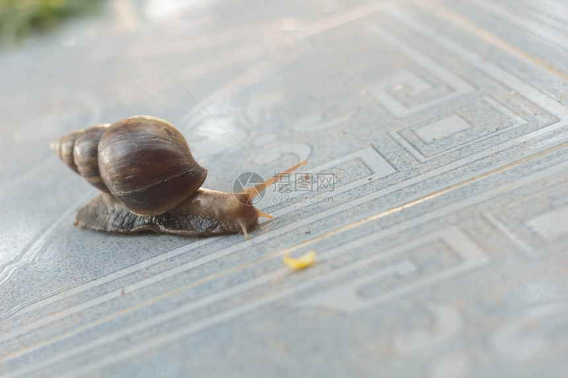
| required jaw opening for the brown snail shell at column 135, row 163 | 37 mm |
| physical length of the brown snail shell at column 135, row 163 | 62 mm |
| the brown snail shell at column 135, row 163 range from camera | 339 mm |
